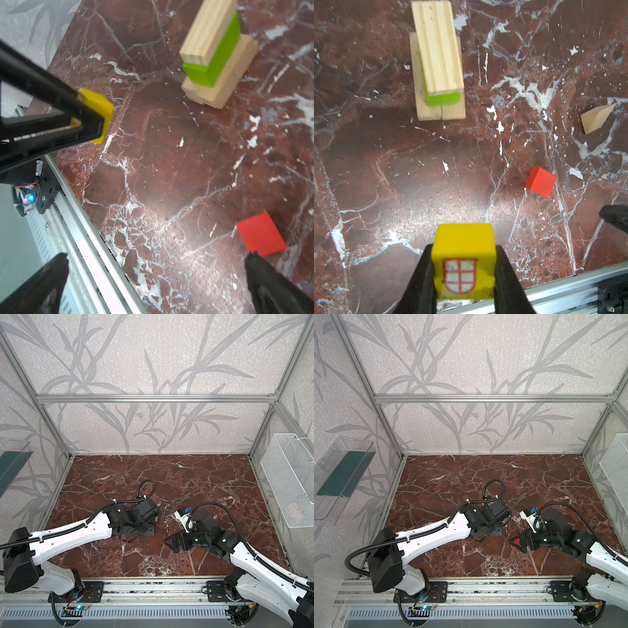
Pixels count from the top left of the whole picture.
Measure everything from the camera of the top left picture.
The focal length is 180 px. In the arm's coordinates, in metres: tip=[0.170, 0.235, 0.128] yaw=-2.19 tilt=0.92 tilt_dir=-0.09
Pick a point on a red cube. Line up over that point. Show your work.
Red cube: pixel (261, 234)
Going straight down, the gripper lands at: (215, 238)
Error right in the image ≈ 0.046 m
Error up in the image ≈ 0.007 m
Image right, in the arm's axes = (cos(yaw), sin(yaw)) = (cos(-2.19), sin(-2.19)) = (-0.580, -0.814)
Image up, in the arm's axes = (-sin(yaw), cos(yaw)) = (0.814, -0.580)
Move = error right · image right + error up · image up = 0.046 · (-0.580, -0.814) + 0.007 · (0.814, -0.580) = (-0.021, -0.042) m
Goal = tip + move = (0.170, 0.235) + (-0.021, -0.042) = (0.149, 0.193) m
Length of the move = √((-0.021)² + (-0.042)²) = 0.047 m
Lined up before moving (within 0.02 m)? 0.047 ≥ 0.02, so no
